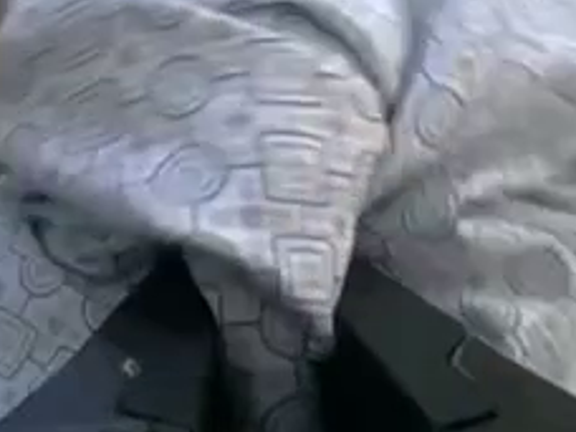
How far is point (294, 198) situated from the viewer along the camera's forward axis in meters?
0.08

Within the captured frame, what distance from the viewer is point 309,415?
0.288ft

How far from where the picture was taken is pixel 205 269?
0.08 m

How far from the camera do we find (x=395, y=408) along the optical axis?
0.233 ft

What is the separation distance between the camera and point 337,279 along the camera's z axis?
0.08 meters

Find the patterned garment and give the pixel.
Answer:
(258, 276)

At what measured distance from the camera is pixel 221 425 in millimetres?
85

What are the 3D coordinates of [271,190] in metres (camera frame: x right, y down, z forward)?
(-0.002, -0.003, 0.081)

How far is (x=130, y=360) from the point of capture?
7.0 cm

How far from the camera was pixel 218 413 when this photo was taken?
0.08 metres

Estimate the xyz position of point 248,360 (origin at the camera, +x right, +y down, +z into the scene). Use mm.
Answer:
(-4, 14, 83)
